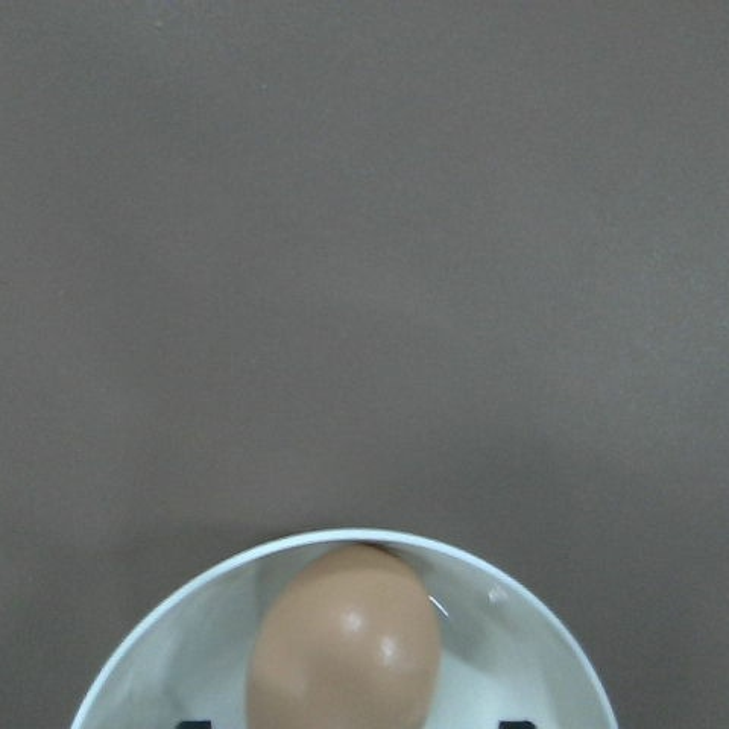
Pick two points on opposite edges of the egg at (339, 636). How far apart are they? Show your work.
Real size ≈ 4.2 cm
Endpoints: (257, 636), (439, 636)
Size in pixels = 439 - 257 = 182 px
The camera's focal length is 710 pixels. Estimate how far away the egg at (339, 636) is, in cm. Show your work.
Depth = focal length × real size / size in pixels = 710 × 4.2 / 182 = 16.4 cm
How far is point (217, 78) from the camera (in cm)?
19.0
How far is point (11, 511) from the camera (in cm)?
18.3
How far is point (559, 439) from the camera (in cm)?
19.8
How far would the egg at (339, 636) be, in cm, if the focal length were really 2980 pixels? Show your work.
Depth = focal length × real size / size in pixels = 2980 × 4.2 / 182 = 68.8 cm
